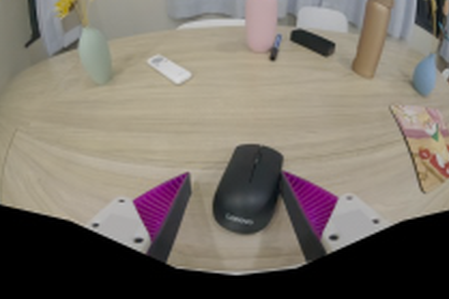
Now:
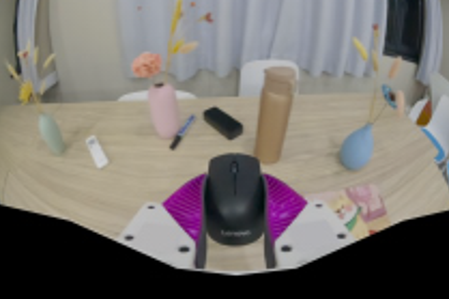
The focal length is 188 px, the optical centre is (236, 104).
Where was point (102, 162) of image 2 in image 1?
[181, 76]
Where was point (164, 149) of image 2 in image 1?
[262, 61]
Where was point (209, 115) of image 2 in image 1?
[296, 35]
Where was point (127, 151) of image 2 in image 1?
[214, 64]
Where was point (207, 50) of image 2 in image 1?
out of view
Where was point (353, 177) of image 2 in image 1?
[425, 101]
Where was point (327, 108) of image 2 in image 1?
[387, 49]
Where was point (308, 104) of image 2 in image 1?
hidden
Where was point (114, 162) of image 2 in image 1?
[200, 75]
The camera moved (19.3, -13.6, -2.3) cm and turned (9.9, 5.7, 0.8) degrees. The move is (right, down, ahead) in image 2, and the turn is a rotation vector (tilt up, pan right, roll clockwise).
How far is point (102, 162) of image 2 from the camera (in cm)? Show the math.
In image 1: (181, 76)
Lens distortion: too large to triangulate
Estimated depth ≈ 35.7 cm
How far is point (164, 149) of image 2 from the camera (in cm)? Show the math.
In image 1: (262, 61)
Lens distortion: too large to triangulate
Estimated depth ≈ 43.5 cm
